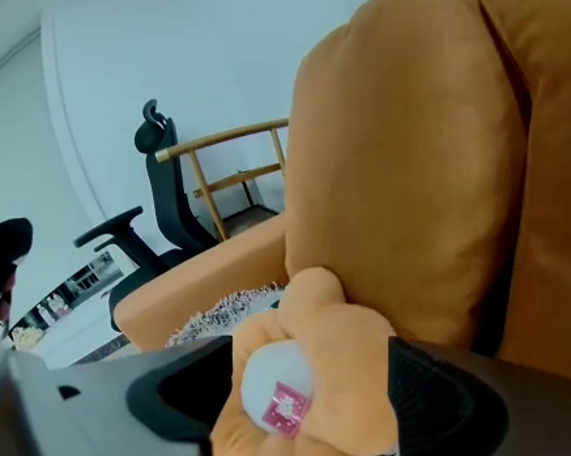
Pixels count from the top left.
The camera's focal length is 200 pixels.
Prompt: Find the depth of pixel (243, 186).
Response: 118.5 cm

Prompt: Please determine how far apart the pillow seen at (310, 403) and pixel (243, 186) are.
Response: 115.0 cm

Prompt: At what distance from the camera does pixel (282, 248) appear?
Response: 42.8 cm

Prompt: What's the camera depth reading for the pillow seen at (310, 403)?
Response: 15.1 cm

